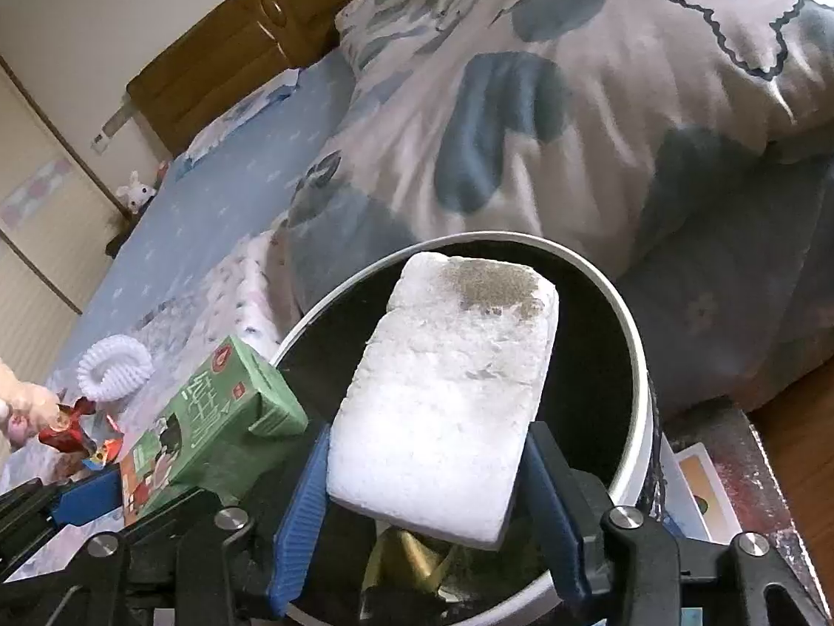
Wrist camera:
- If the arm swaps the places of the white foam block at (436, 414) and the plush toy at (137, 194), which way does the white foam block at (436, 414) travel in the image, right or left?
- left
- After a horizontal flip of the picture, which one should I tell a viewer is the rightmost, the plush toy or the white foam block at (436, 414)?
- the plush toy
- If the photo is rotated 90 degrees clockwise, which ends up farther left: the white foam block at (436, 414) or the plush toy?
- the white foam block
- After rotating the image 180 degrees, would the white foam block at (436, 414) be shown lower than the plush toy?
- no
